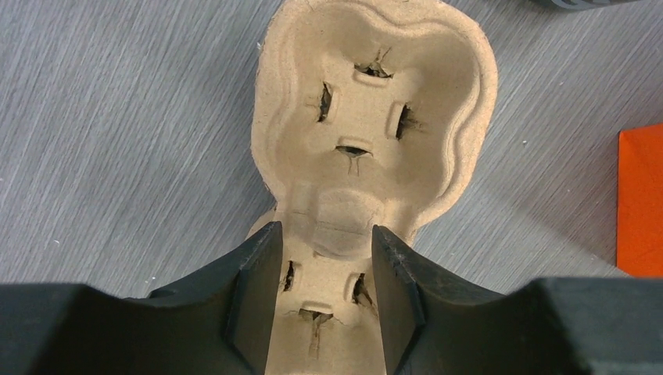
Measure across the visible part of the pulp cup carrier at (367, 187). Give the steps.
True size ≈ 9.4 cm
Opposite edges: (267, 187), (465, 187)
Size in the image = 465 − 267 = 198 px
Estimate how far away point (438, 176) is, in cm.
16.5
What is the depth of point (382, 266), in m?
0.113
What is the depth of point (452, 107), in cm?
16.0
